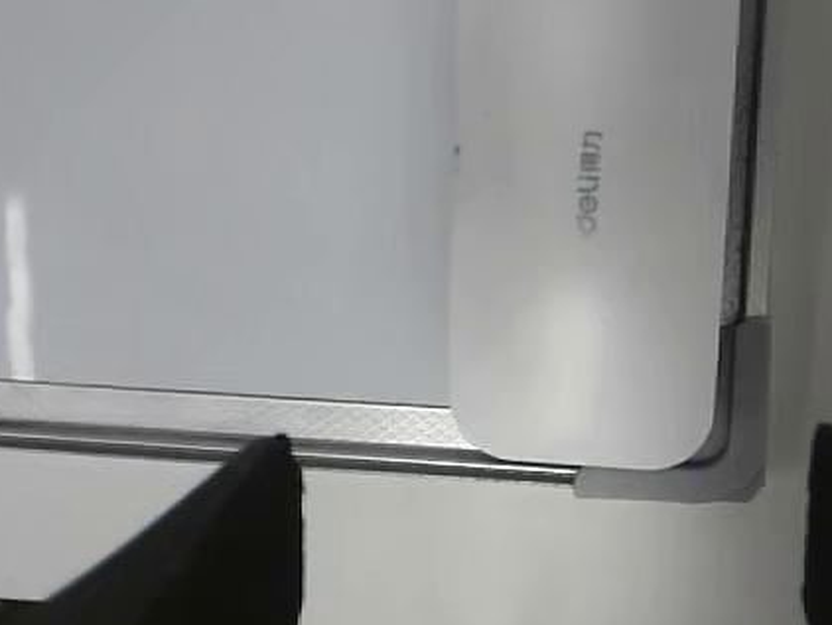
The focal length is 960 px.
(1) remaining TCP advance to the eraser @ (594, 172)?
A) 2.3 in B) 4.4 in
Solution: B) 4.4 in
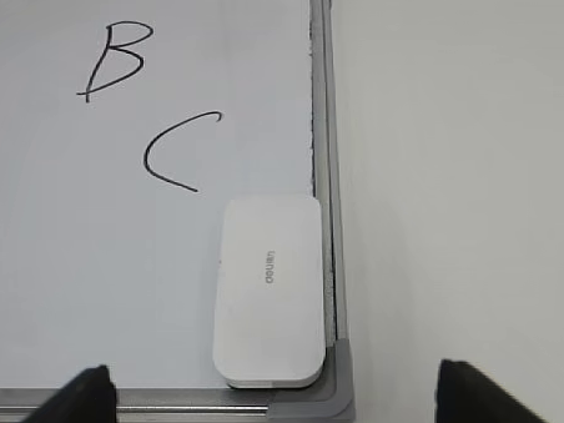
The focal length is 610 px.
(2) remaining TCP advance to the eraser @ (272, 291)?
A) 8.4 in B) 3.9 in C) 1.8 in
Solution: A) 8.4 in
